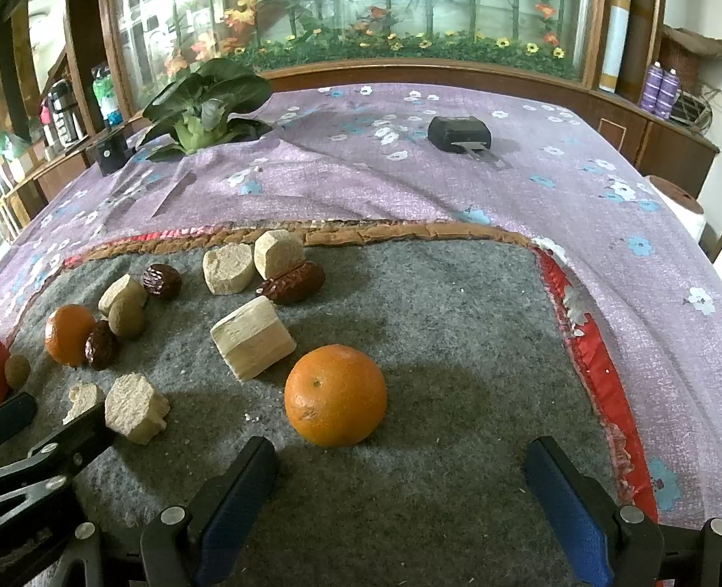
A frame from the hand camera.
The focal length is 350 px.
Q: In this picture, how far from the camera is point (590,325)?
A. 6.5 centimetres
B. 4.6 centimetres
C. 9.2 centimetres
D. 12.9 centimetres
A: D
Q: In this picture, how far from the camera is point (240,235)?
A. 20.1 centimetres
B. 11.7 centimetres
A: A
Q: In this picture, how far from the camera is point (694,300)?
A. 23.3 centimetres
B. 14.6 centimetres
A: B
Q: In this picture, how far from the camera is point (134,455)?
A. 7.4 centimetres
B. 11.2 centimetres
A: B
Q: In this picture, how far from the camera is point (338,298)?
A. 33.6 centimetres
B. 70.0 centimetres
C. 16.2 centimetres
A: C
